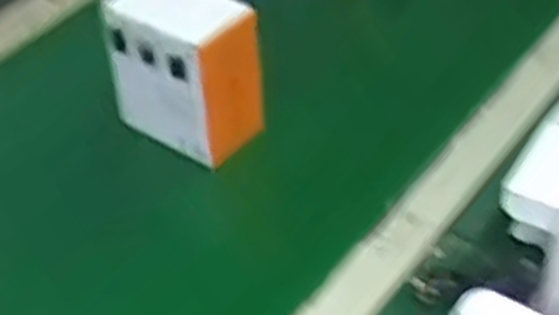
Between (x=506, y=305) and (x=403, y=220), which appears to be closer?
(x=506, y=305)

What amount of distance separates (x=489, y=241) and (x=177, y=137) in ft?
0.823

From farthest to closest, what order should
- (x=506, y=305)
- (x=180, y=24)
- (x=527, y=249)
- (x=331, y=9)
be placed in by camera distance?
(x=331, y=9) → (x=180, y=24) → (x=527, y=249) → (x=506, y=305)

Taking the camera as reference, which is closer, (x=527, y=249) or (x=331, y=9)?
(x=527, y=249)

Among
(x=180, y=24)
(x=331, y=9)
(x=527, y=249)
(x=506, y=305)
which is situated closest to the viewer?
(x=506, y=305)

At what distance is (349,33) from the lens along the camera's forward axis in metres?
1.106

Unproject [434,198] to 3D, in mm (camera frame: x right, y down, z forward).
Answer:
(108, 29, 679)

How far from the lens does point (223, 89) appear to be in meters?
0.727

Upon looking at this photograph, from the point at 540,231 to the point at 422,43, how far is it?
0.545 metres

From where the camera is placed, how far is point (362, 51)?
112.8 centimetres

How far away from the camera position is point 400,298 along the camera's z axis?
62.3 centimetres

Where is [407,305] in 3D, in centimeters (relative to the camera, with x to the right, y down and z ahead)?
(8.1, 9.4, 61.9)

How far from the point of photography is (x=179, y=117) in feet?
2.406

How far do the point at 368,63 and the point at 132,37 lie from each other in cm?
48.1

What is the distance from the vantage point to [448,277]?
2.048 feet

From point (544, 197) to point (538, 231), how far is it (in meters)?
0.025

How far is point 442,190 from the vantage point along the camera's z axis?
0.675m

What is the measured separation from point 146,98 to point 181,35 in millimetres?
74

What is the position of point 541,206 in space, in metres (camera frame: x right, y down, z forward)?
(0.158, 0.030, 0.589)

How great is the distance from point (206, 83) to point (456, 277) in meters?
0.233

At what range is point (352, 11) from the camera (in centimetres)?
107.2

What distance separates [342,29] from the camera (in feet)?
3.636

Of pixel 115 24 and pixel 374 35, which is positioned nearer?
pixel 115 24
